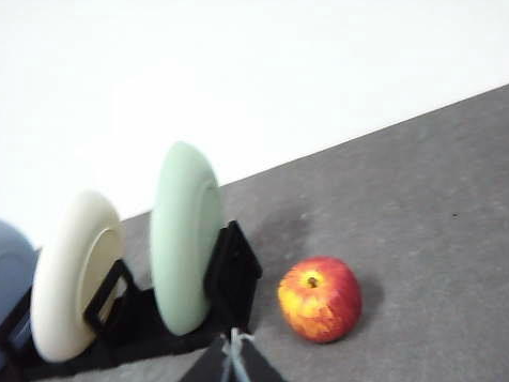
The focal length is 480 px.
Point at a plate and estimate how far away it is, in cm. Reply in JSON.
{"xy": [187, 219], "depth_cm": 41.8}
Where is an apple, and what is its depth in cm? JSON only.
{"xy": [320, 296], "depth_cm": 40.1}
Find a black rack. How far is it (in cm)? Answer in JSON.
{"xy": [133, 334], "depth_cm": 57.1}
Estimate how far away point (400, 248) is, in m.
0.50
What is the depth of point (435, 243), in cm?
48.1
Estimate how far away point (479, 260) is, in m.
0.44
